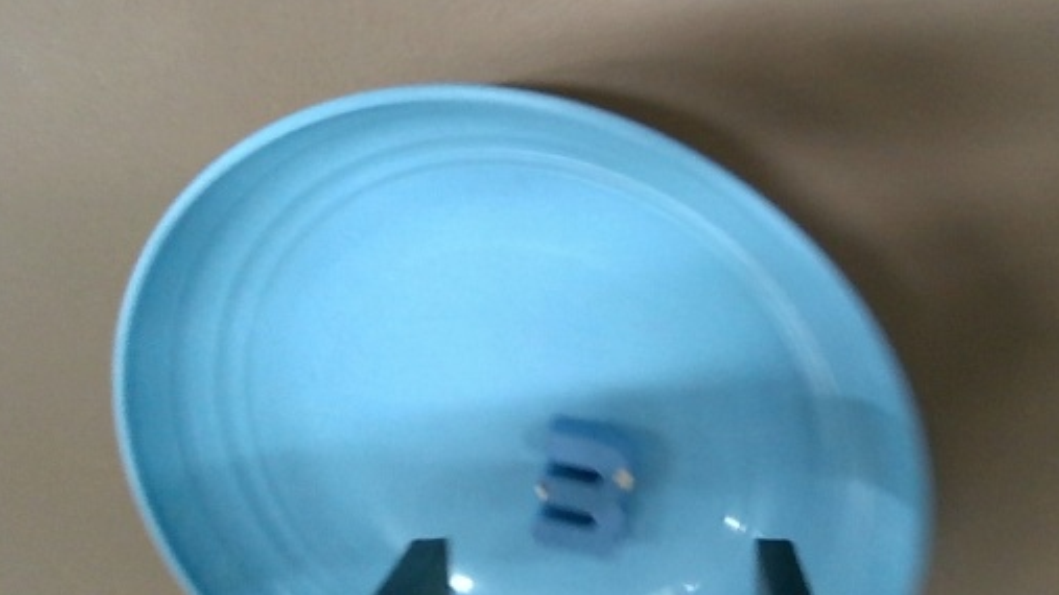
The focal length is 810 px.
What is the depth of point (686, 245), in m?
0.178
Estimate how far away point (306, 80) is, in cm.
19.1
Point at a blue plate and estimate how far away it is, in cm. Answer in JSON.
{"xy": [356, 287], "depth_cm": 19.9}
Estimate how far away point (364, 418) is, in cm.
21.3
